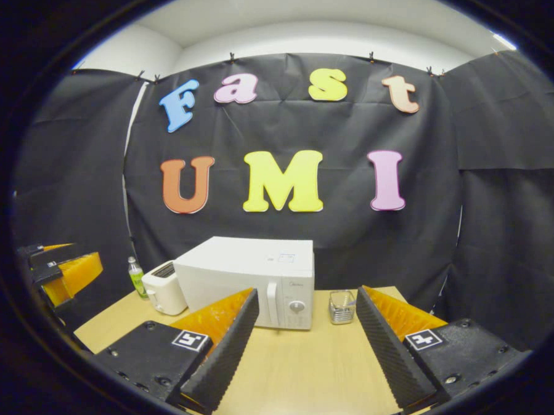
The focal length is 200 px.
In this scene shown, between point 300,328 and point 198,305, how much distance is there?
335 millimetres

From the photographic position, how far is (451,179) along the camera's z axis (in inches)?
27.64

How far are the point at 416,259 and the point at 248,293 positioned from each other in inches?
38.21

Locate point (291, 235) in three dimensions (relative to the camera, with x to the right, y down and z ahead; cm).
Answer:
(6.3, 14.3, 87.7)

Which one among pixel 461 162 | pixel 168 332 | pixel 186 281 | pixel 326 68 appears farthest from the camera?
pixel 326 68

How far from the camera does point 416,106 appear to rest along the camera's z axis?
0.72 m

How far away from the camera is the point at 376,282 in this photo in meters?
0.81

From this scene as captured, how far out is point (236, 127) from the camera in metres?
0.86

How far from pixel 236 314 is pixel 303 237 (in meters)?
0.78

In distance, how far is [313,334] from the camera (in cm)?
48.0

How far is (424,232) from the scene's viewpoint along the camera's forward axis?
0.75 m

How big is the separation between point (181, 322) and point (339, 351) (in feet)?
1.74

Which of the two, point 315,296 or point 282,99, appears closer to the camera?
point 315,296

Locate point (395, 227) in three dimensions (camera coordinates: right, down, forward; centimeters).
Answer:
(53.8, 10.1, 78.2)

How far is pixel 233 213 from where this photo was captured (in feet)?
2.89

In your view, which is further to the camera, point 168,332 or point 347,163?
point 347,163

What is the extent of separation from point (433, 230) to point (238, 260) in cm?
90.2

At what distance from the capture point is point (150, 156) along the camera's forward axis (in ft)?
2.98

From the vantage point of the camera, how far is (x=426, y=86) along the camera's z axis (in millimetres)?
676

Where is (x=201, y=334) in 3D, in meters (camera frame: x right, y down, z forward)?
(-0.042, 0.073, 0.077)

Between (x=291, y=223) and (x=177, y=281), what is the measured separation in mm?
550

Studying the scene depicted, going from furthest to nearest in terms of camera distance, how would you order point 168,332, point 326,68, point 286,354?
1. point 326,68
2. point 286,354
3. point 168,332

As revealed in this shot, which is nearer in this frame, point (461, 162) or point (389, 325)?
point (389, 325)
